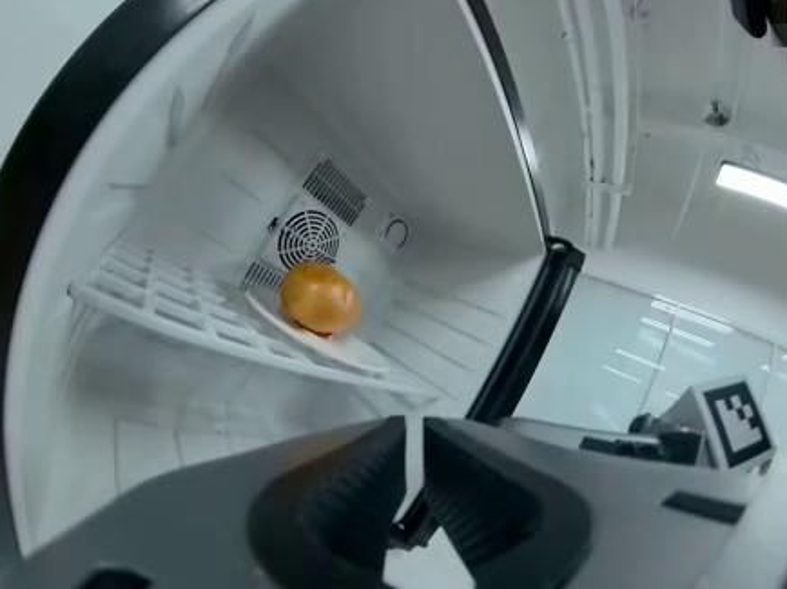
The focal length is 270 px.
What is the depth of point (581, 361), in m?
2.497
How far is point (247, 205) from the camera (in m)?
0.256
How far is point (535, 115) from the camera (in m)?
1.592
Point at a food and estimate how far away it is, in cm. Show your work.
Pixel: (320, 299)
Edge pixels: (281, 299), (359, 299)
Size in pixels = 359 − 281 = 78 px
Physical size ≈ 7.0 cm
Depth = focal length × physical size / size in pixels = 270 × 7.0 / 78 = 24.2 cm
